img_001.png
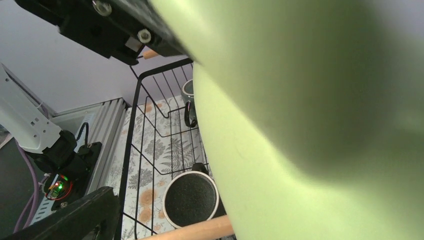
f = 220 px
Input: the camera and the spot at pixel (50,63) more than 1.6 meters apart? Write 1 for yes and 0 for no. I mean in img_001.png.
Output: 0
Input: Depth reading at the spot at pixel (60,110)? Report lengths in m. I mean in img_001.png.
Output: about 0.818 meters
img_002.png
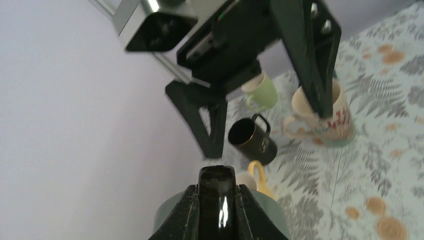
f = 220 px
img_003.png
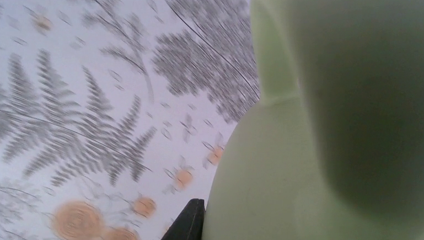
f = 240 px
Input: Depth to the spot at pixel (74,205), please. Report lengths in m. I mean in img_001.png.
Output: about 0.074 meters
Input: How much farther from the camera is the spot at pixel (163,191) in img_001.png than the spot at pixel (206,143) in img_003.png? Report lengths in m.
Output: 0.277 meters
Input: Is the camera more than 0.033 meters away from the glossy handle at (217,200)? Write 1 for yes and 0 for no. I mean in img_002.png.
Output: 1
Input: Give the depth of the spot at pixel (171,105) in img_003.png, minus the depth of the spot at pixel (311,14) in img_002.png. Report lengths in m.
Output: 0.058 meters
